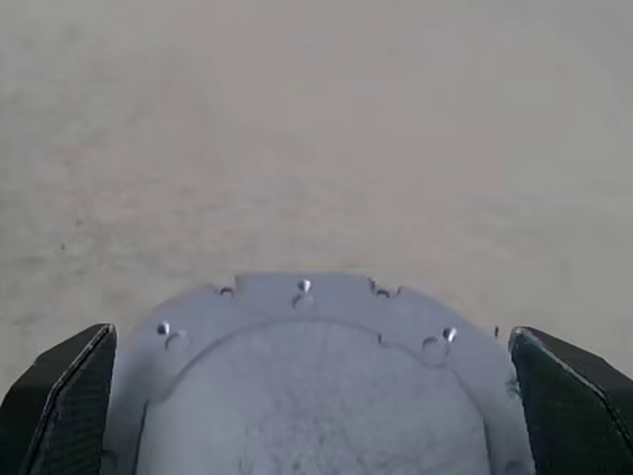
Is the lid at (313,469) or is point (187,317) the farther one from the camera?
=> point (187,317)
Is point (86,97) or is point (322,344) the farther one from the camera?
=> point (86,97)
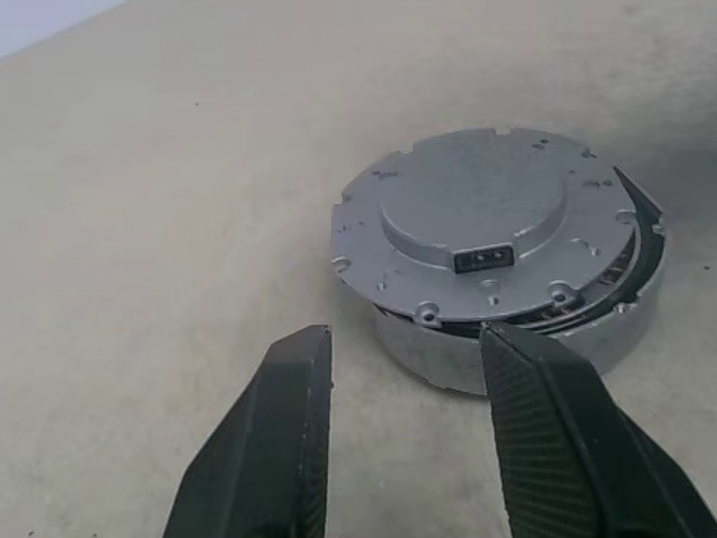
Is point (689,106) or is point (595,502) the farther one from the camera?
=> point (689,106)
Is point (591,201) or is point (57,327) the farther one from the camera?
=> point (57,327)
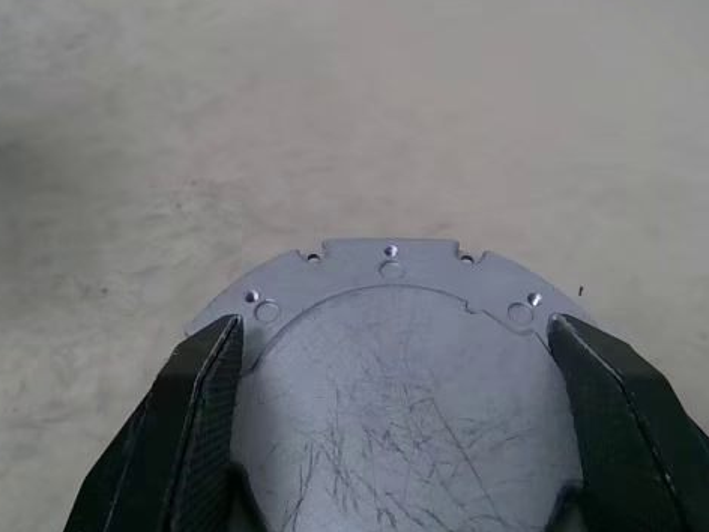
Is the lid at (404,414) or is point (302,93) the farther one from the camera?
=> point (302,93)
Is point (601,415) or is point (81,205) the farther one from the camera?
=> point (81,205)
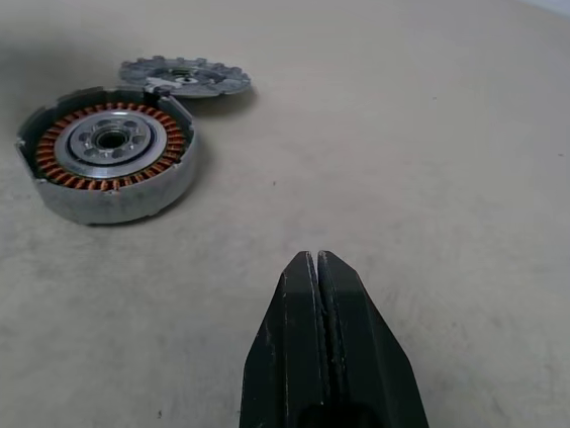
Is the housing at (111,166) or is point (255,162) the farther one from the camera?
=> point (255,162)
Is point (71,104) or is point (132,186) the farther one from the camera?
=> point (71,104)
